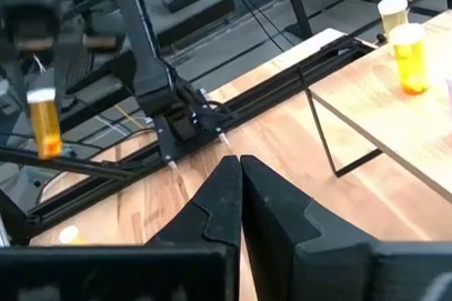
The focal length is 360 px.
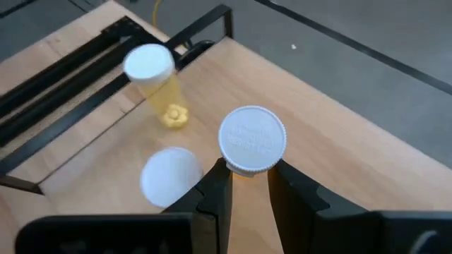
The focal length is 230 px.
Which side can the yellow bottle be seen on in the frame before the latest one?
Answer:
right
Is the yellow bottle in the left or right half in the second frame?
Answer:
left
